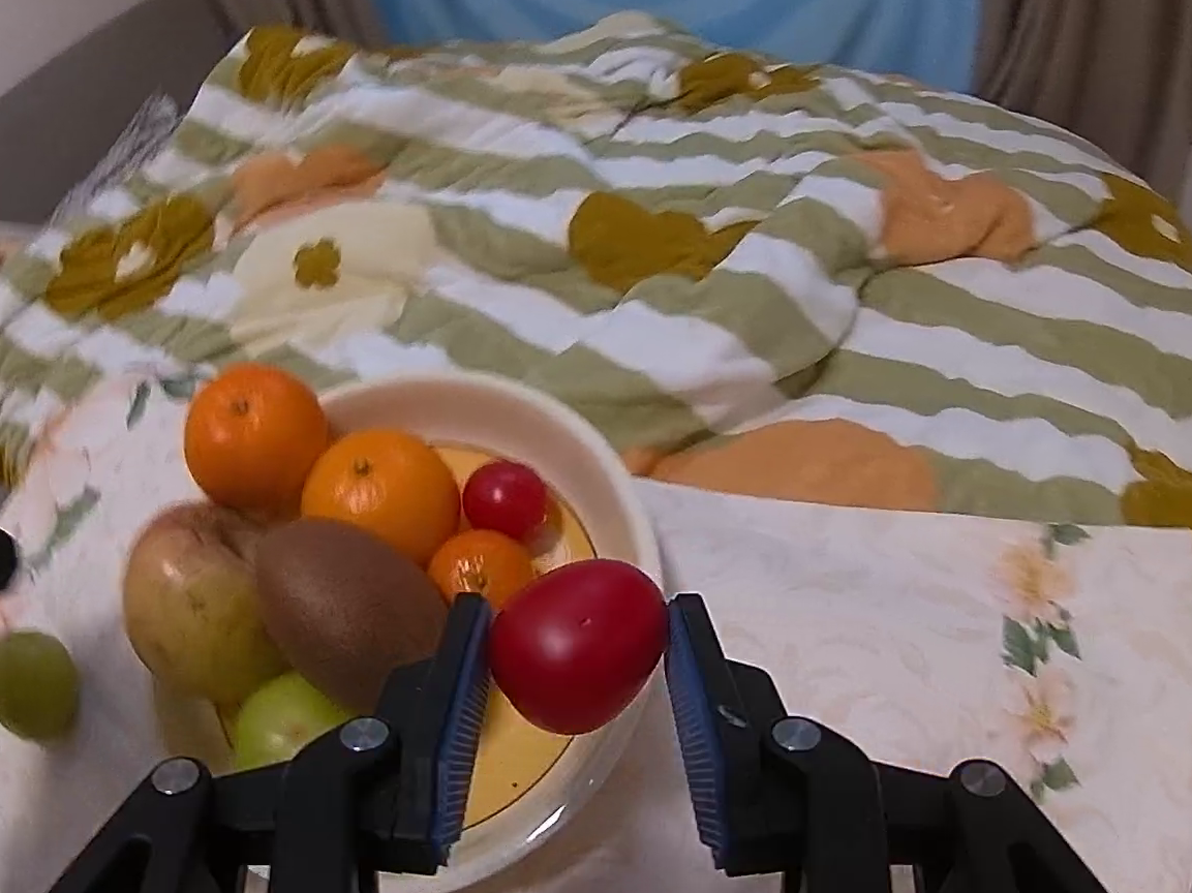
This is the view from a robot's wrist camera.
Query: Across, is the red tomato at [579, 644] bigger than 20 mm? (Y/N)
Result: Y.
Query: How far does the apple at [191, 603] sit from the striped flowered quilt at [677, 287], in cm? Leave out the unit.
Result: 42.9
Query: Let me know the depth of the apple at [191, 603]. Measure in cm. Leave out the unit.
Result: 16.6
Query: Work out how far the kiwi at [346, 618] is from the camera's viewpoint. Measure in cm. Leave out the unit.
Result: 15.7
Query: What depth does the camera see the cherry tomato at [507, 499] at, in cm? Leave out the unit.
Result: 21.9
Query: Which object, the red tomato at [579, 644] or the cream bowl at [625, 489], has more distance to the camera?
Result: cream bowl
